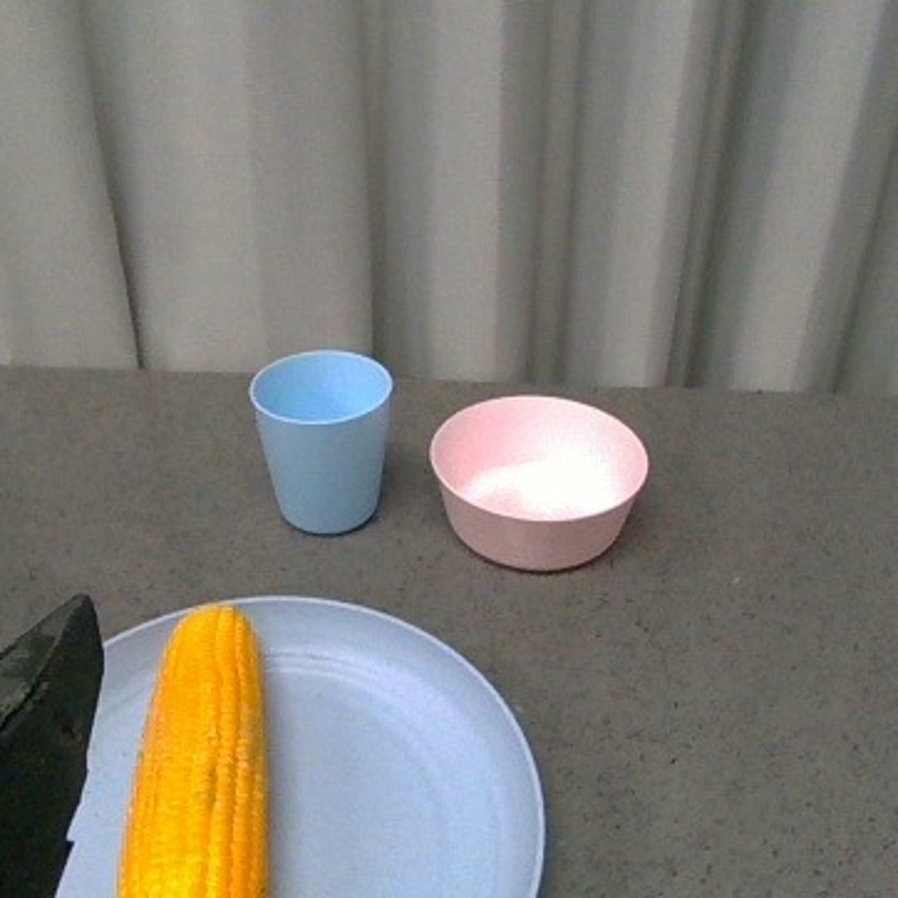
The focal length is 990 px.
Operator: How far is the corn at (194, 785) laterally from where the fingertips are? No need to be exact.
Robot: 9 centimetres left
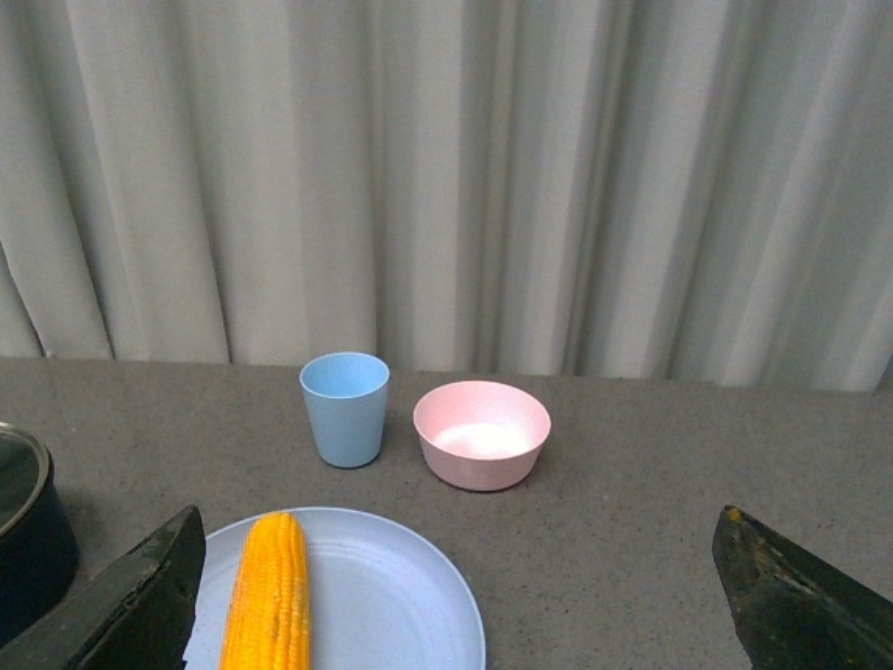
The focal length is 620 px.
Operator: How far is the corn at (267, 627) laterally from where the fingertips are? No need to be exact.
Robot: 8 centimetres left
